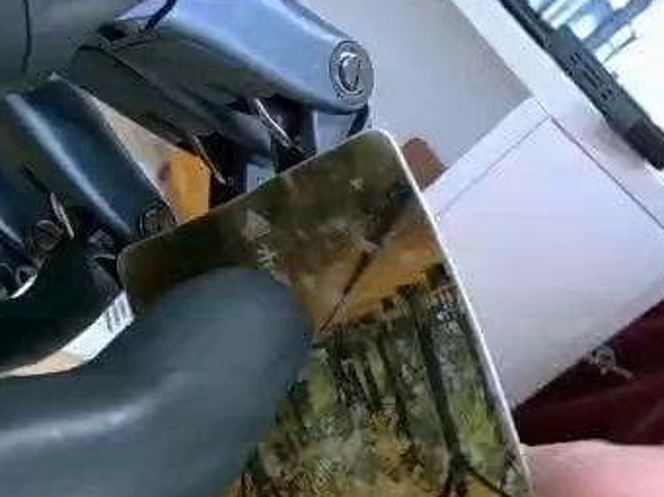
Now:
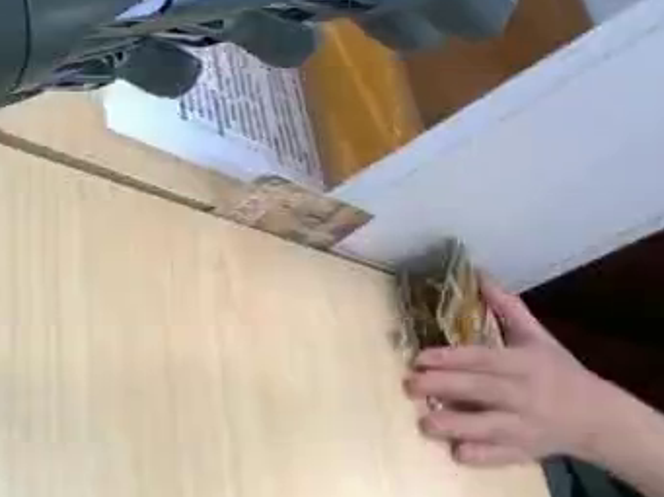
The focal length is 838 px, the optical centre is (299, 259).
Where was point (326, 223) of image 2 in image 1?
hidden
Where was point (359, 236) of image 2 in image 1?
hidden
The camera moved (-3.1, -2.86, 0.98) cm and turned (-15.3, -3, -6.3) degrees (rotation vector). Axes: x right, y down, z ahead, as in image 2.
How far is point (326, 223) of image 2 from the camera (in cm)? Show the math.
In image 1: hidden, so can't triangulate
Depth ≈ 39.1 cm
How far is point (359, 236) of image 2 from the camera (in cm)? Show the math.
In image 1: hidden, so can't triangulate
Depth ≈ 40.6 cm
